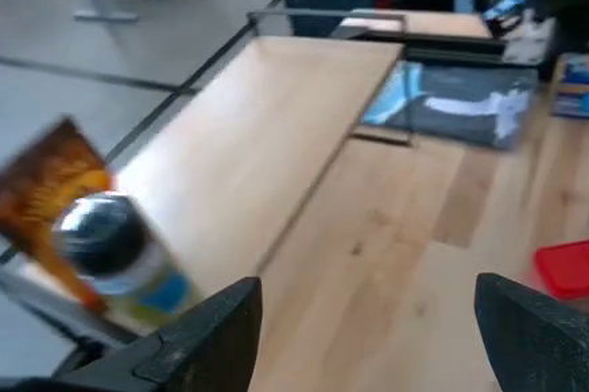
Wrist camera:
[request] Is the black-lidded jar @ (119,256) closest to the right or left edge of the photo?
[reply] left
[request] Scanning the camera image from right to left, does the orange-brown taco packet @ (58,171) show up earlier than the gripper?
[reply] no
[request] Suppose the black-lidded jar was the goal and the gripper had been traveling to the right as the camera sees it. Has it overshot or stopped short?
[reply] overshot
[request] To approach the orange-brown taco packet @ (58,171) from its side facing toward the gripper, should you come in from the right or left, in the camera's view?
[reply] right
